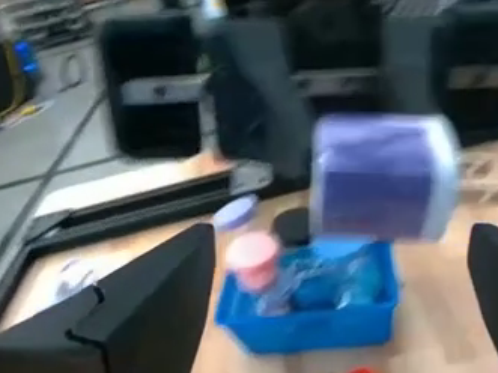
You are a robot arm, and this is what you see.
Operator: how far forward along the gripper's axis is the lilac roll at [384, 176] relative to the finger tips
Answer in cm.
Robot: 1.4 centimeters
